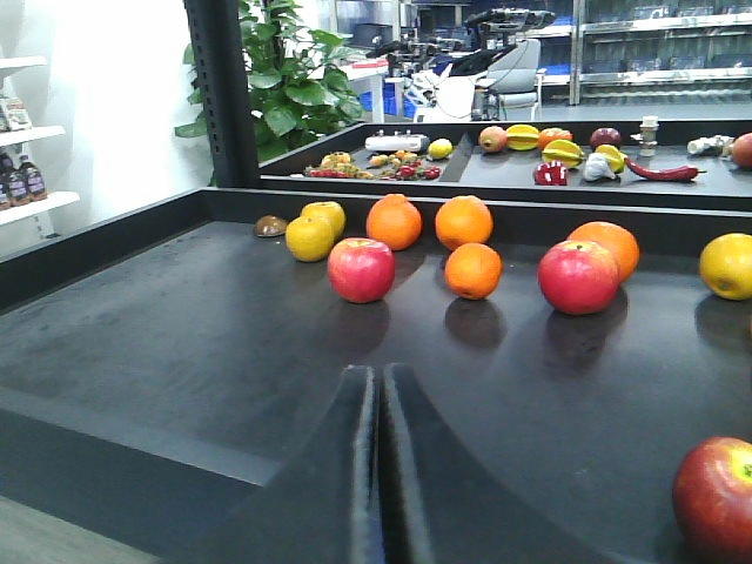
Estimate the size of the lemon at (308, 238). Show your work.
Physical size ≈ 8.0 cm
Opposite edges: (286, 238), (334, 238)
Size in the image = 334 - 286 = 48 px
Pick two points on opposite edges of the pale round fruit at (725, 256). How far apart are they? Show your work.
Physical size ≈ 8.0 cm
Opposite edges: (725, 234), (725, 297)
Size in the image = 297 - 234 = 63 px
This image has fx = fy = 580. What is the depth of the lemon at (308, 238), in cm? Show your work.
Distance = focal length * physical size / size in the image = 580 * 8.0 / 48 = 96.7 cm
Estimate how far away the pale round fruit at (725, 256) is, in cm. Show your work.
Distance = focal length * physical size / size in the image = 580 * 8.0 / 63 = 73.7 cm
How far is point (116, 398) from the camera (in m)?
0.623
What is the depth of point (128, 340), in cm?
75.0
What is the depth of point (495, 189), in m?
1.084
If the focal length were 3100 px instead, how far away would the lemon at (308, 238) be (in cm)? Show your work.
Distance = focal length * physical size / size in the image = 3100 * 8.0 / 48 = 516.7 cm
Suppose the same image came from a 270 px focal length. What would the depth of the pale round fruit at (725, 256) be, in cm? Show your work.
Distance = focal length * physical size / size in the image = 270 * 8.0 / 63 = 34.3 cm
